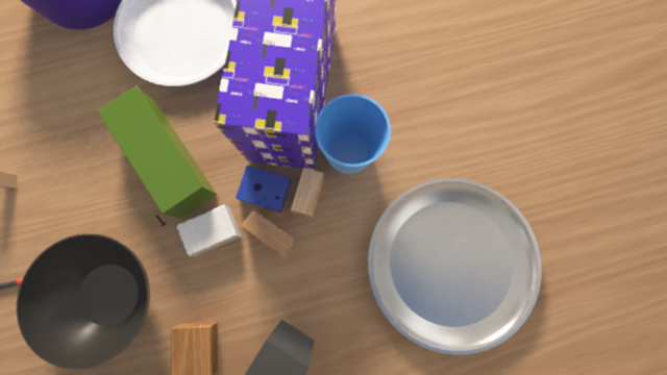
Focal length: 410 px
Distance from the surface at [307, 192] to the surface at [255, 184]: 75 mm
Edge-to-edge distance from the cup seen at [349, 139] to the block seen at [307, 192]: 16 mm
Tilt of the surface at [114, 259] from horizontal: 47 deg
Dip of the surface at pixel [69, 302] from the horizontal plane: 47 deg
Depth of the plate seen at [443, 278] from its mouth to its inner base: 16 mm
